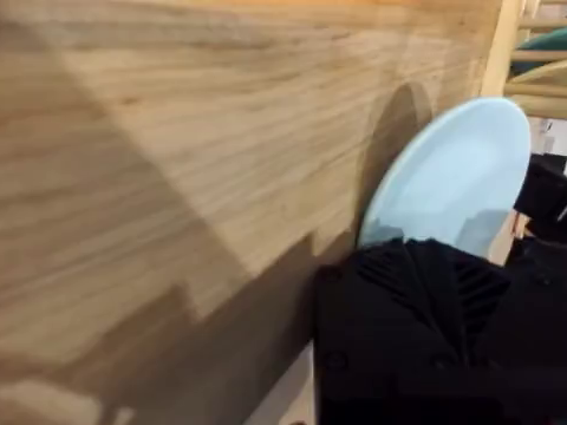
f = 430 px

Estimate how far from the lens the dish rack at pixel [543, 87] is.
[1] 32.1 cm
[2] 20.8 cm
1
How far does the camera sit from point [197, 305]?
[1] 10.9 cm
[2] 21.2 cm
1
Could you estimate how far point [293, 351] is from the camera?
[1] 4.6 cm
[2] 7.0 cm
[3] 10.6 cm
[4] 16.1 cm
4
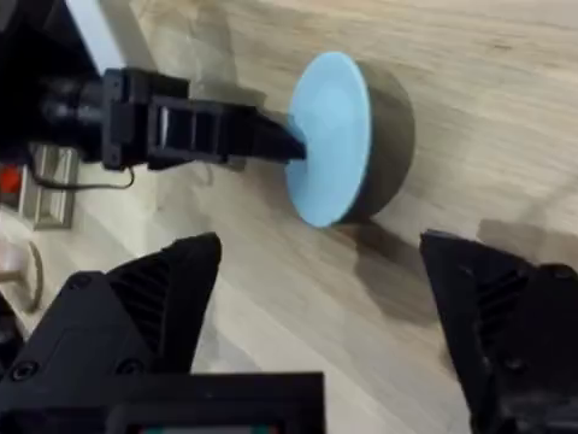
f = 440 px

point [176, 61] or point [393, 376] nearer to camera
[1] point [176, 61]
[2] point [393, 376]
2
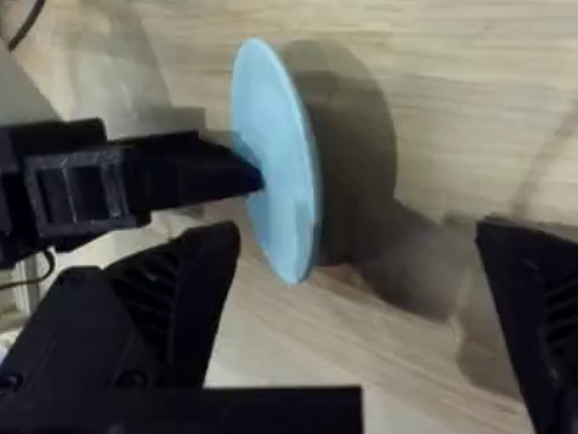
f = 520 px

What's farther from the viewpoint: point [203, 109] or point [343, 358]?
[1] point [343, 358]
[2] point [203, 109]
2
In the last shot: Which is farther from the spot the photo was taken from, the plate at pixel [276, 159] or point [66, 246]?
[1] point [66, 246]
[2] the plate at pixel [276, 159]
1
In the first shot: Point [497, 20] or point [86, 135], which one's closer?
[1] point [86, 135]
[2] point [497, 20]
1
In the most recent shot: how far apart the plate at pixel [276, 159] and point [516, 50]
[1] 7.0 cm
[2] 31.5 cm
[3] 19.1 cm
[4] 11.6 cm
4
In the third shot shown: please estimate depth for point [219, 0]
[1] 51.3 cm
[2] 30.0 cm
2
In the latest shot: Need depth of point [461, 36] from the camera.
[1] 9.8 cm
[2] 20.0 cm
2
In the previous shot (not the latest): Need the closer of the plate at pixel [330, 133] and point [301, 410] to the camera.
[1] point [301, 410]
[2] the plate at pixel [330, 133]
1
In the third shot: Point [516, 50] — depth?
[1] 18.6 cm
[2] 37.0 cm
1
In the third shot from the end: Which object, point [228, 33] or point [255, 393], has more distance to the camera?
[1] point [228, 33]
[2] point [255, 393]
2
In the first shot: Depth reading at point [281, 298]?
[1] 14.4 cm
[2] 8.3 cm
1
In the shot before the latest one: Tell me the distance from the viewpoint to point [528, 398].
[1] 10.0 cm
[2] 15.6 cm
1
